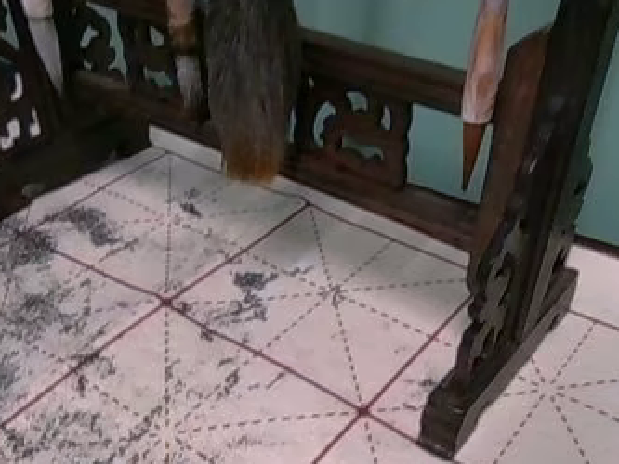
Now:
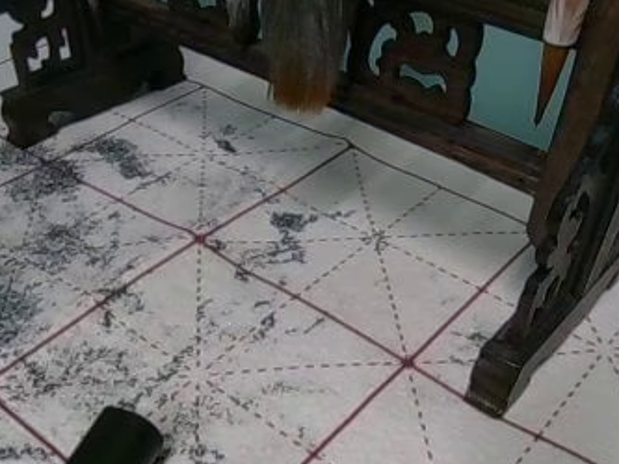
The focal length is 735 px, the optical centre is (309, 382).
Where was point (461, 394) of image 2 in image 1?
[414, 439]
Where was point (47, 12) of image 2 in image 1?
[16, 95]
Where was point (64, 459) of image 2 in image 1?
out of view
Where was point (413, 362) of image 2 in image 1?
[369, 411]
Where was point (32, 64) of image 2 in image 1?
[4, 143]
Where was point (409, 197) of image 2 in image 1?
[364, 251]
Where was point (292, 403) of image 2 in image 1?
[256, 456]
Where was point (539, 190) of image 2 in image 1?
[473, 248]
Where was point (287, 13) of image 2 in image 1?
[232, 100]
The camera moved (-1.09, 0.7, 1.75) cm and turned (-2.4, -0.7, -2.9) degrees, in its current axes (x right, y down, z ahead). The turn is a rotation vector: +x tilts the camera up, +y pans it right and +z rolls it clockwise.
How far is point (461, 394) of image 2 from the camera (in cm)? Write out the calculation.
Same point in image 1: (414, 439)
Lens distortion: small
Corrected for the turn = (414, 439) rotated by (2.4, 0.7, 2.9) degrees = (421, 414)
Disparity in x = 421 - 461 = -40 px
Pixels from centre = 421 - 309 = 112 px
Depth = (focal length * move right - pixels from centre * move ahead) / disparity = (735 * (-1.09) - 112 * 1.75) / (-40) = (-801.15 - 196) / (-40) = -997.15 / (-40) = 24.9 cm
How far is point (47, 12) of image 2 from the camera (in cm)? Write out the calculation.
Same point in image 1: (16, 95)
Lens distortion: too large to triangulate
Depth by eye: about 32.7 cm
